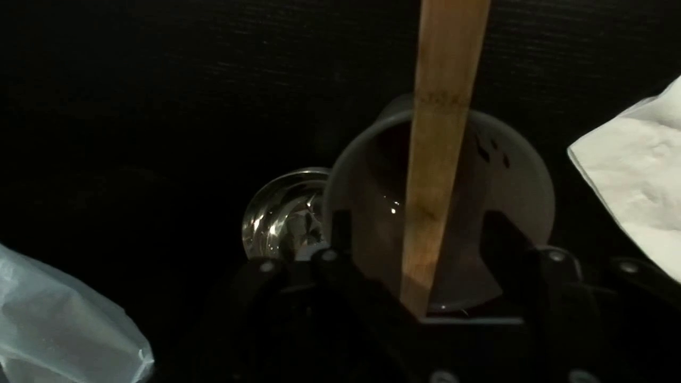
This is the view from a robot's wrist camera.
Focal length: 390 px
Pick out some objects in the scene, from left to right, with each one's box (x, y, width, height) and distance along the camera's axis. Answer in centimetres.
1. translucent plastic bag: [0, 245, 154, 138]; 16.5 cm
2. white paper napkin: [568, 79, 113, 203]; 31.2 cm

